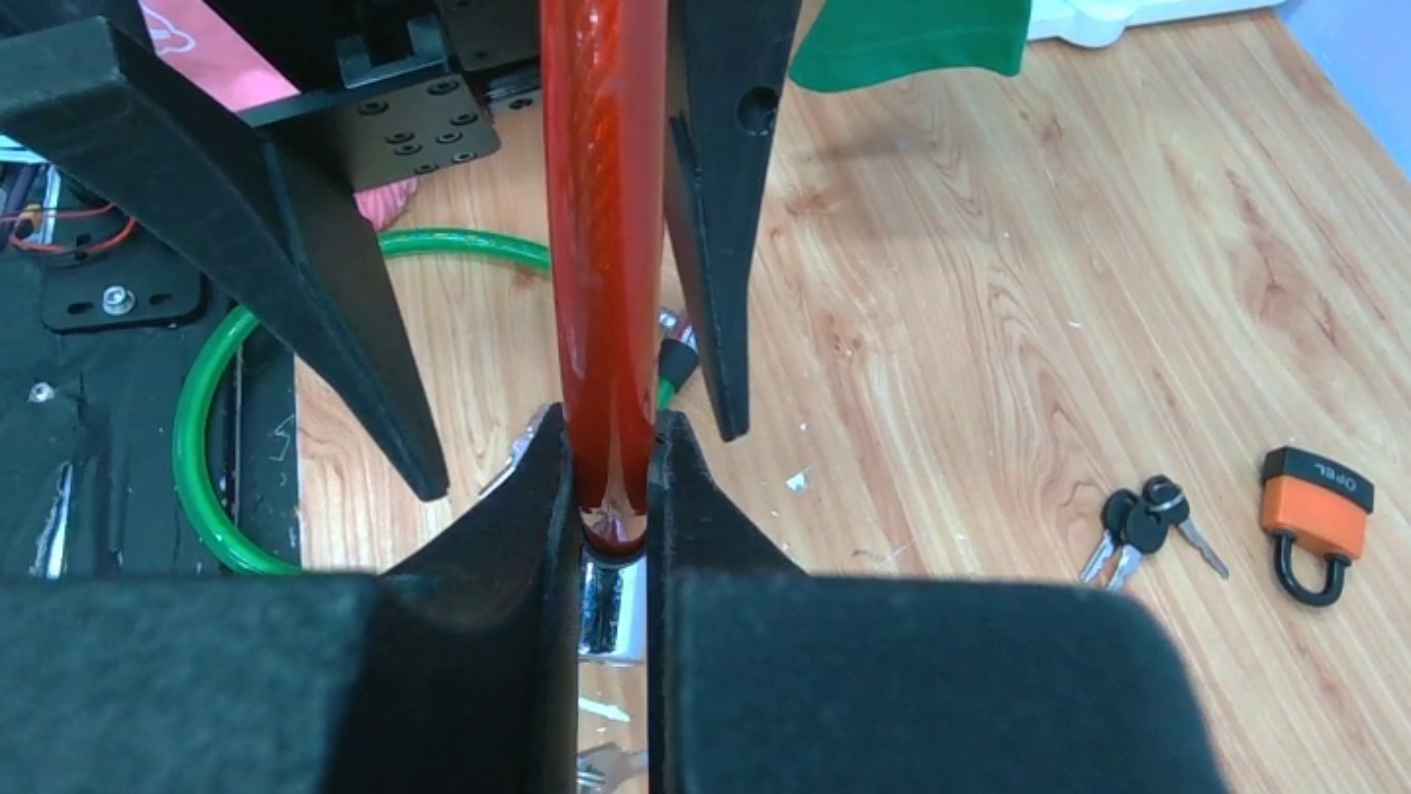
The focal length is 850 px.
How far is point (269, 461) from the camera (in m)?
0.381
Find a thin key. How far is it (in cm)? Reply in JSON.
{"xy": [1143, 530], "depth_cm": 39.8}
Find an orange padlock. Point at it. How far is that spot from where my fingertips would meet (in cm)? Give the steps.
Where the fingertips would meet: at (627, 430), depth ≈ 14.9 cm
Orange padlock: at (1317, 495), depth ≈ 40.9 cm
Ahead = object depth − fingertip depth = 40.9 − 14.9 = 26.0 cm
Right of the fingertips ≈ 32.8 cm
Down from the fingertips ≈ 6.7 cm
Distance = √(ahead² + right² + down²) = √(26.0² + 32.8² + 6.7²) = 42.4 cm
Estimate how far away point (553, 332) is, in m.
0.426
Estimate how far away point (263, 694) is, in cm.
3.1
